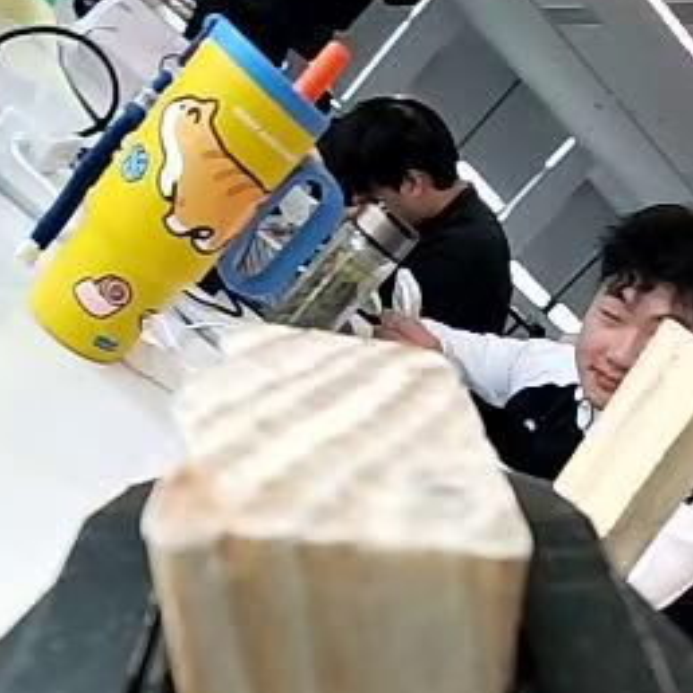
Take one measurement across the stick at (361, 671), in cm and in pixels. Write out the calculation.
Physical span ≈ 2.5 cm
Opposite edges: (173, 671), (511, 671)
Apparent span = 511 - 173 = 338 px
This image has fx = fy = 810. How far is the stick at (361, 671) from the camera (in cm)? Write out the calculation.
Depth = focal length * physical span / apparent span = 810 * 2.5 / 338 = 6.0 cm
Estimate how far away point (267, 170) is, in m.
0.466
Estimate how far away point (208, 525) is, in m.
0.058
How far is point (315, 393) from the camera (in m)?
0.077
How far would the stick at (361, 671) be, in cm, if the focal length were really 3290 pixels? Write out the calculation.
Depth = focal length * physical span / apparent span = 3290 * 2.5 / 338 = 24.3 cm
